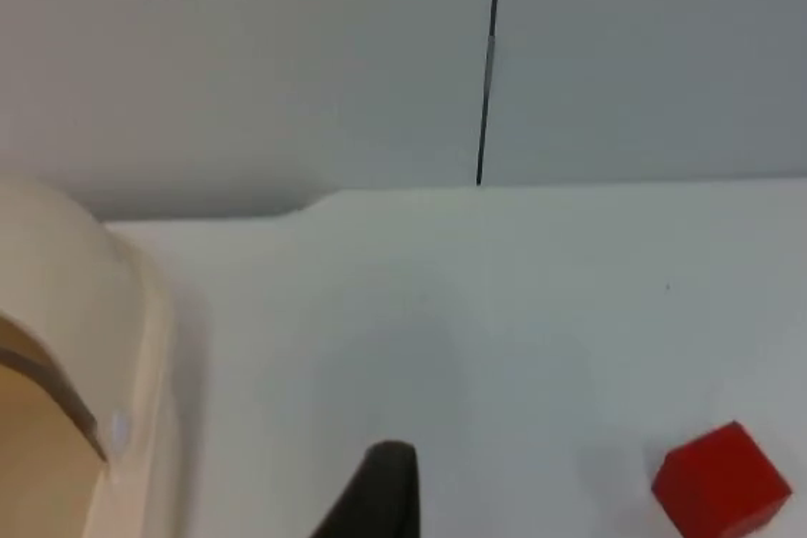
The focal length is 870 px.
The width of the red block at [719, 488] is 0.07 metres.
